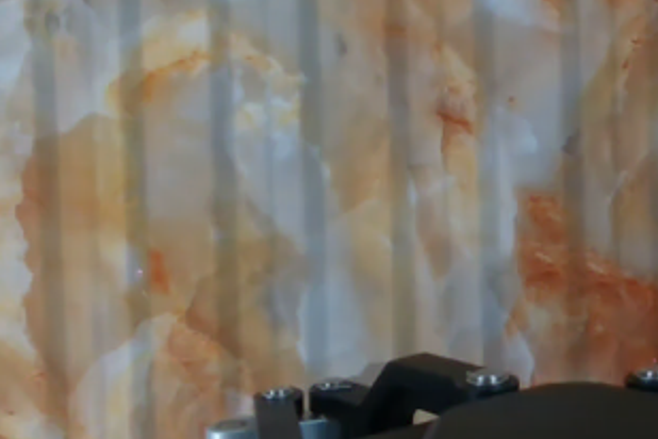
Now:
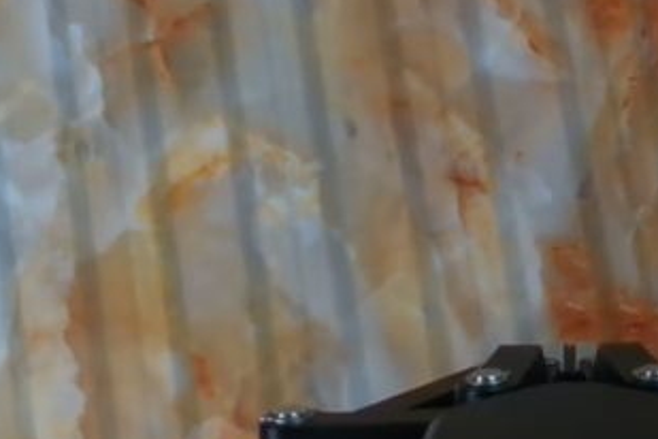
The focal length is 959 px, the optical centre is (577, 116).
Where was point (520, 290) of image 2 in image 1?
[492, 235]
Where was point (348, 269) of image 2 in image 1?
[320, 188]
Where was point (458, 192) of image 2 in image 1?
[443, 128]
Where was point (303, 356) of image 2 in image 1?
[264, 267]
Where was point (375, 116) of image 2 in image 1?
[368, 36]
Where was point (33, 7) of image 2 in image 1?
out of view
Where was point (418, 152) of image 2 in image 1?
[408, 81]
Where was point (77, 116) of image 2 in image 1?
out of view
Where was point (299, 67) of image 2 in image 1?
out of view
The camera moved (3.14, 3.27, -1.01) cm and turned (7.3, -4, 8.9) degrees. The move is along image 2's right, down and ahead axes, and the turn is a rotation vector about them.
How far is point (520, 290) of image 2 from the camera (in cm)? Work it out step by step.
Match in image 1: (492, 235)
Lens distortion: small
Corrected for the turn = (492, 235) rotated by (-7.3, 4, -8.9) degrees = (587, 368)
Parallax in y = 368 − 290 = 78 px
Pixels from centre = 368 − 116 = 252 px
Depth = (focal length × move down − pixels from centre × move ahead) / parallax = (959 × 3.27 − 252 × (-1.01)) / 78 = (3135.93 − (-254.52)) / 78 = 3390.45 / 78 = 43.5 cm
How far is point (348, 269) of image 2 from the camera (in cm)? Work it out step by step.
Match in image 1: (320, 188)
Lens distortion: small
Corrected for the turn = (320, 188) rotated by (-7.3, 4, -8.9) degrees = (410, 344)
Parallax in y = 344 − 269 = 75 px
Pixels from centre = 344 − 116 = 228 px
Depth = (focal length × move down − pixels from centre × move ahead) / parallax = (959 × 3.27 − 228 × (-1.01)) / 75 = (3135.93 − (-230.28)) / 75 = 3366.21 / 75 = 44.9 cm
